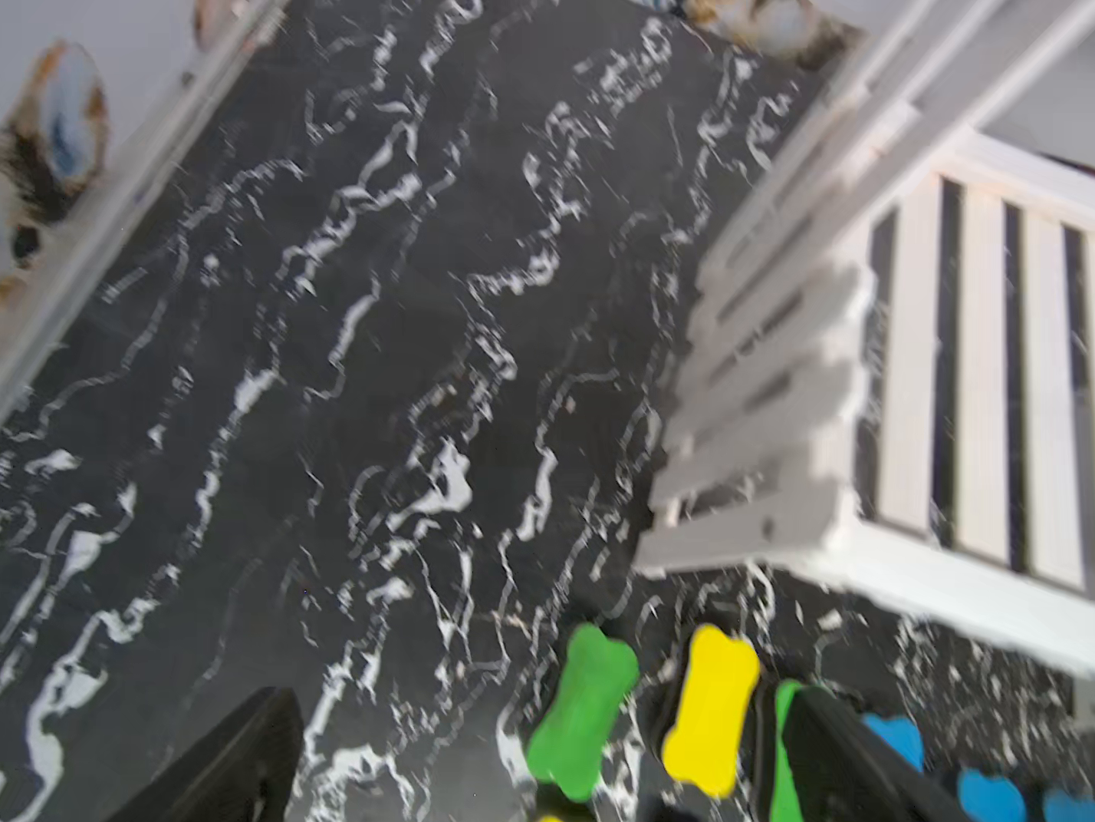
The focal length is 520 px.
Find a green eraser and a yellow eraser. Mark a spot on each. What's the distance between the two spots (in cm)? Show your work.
Green eraser: at (600, 672), depth ~ 26.5 cm
Yellow eraser: at (723, 669), depth ~ 27.5 cm
Offset across the image ~ 6.7 cm
Depth offset = 27.5 - 26.5 = 1.0 cm
Total distance = sqrt(offset across the image**2 + depth offset**2) = sqrt(6.7**2 + 1.0**2) = 6.8 cm
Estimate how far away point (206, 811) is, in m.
0.07
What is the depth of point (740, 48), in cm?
43.6
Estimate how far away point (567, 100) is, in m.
0.40
